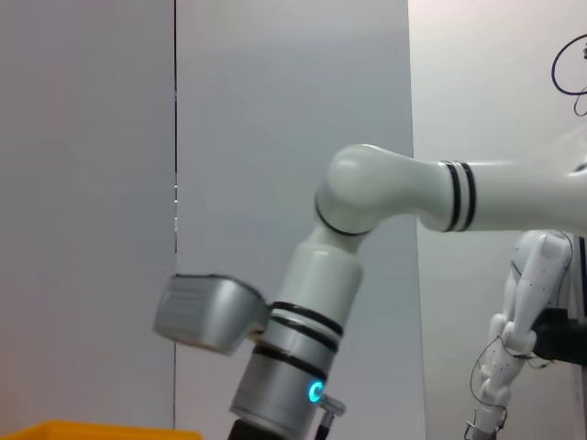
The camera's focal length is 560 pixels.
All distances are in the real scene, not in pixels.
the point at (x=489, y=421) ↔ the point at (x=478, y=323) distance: 0.6 m
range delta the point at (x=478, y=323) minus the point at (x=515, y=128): -0.4 m
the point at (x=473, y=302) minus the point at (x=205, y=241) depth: 1.5 m
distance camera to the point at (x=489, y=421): 1.9 m
